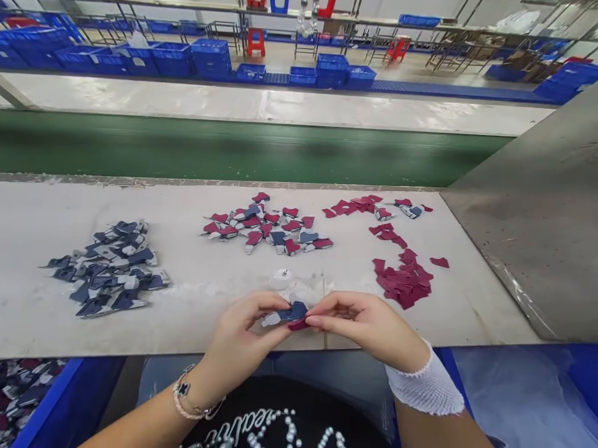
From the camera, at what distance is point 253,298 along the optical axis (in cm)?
23.3

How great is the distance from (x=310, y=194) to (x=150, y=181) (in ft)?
1.293

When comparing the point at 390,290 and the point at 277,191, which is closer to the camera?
the point at 390,290

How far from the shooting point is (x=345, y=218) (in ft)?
1.456

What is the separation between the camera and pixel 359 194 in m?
0.494

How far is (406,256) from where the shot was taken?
402 millimetres

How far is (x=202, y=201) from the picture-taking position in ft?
1.395

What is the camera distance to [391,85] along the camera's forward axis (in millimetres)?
3121

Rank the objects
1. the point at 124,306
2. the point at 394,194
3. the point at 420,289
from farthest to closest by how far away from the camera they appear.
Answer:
the point at 394,194
the point at 420,289
the point at 124,306

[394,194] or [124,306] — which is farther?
[394,194]

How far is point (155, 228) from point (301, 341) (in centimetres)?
37.5

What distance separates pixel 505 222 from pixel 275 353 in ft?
1.946

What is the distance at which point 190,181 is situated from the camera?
46.3 centimetres

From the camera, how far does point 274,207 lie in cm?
43.6

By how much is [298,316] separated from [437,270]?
306 millimetres

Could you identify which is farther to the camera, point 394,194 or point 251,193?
point 394,194

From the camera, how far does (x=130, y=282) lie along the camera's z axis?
0.295 m

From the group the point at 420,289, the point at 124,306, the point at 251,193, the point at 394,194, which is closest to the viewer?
the point at 124,306

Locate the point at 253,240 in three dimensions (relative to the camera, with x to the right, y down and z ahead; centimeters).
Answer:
(-8.8, 4.0, 37.5)

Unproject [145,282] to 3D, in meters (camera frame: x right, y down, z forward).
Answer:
(-0.250, 0.126, 0.310)

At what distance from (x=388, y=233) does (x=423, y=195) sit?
0.659ft

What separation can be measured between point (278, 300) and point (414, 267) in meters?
0.288

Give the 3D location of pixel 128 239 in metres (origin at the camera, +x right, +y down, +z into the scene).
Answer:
(-0.308, 0.036, 0.338)
